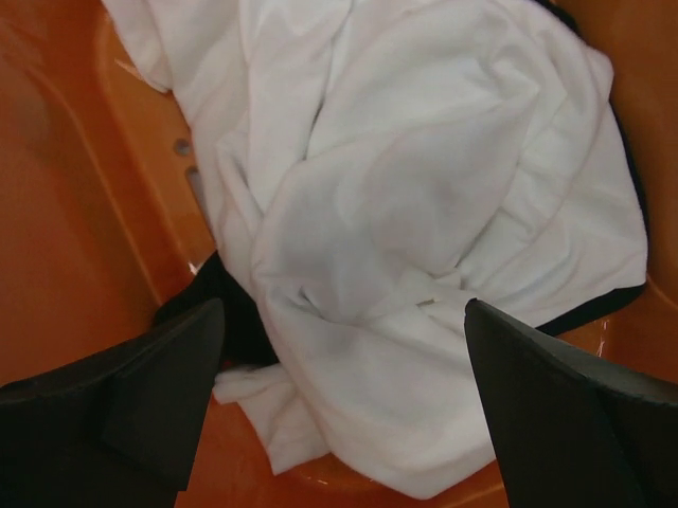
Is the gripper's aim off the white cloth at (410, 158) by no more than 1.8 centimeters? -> No.
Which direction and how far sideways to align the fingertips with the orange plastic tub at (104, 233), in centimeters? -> I'd say 10.6 centimeters left.
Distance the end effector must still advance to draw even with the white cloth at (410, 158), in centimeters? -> Estimated 7.1 centimeters.
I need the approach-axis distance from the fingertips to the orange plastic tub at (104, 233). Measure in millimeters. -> About 44 millimeters.
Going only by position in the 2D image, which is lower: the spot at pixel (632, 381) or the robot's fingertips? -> The spot at pixel (632, 381) is lower in the 2D image.
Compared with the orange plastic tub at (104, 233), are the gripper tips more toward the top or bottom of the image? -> The gripper tips are nearer the bottom of the image than the orange plastic tub at (104, 233).
